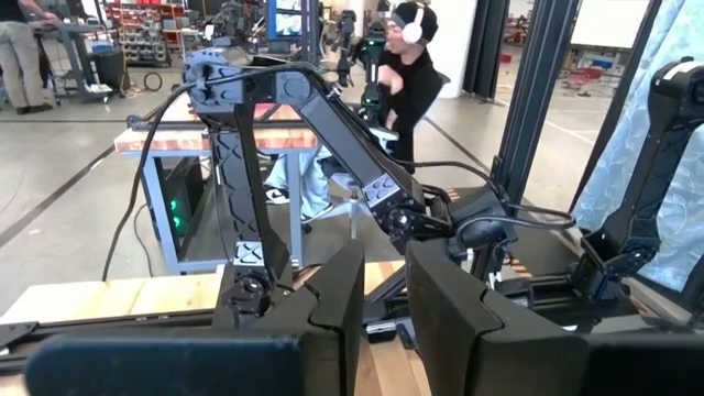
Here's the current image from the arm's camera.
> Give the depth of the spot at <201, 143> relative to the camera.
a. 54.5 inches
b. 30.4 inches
a
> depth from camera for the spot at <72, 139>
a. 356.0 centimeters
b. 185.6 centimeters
a
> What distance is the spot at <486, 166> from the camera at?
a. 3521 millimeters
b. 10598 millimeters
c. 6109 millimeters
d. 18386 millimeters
a
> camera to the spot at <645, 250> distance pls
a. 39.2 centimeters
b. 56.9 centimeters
b
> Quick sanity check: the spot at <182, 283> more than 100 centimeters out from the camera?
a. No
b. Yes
a
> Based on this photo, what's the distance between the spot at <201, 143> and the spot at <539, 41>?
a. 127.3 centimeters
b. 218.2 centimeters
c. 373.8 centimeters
a
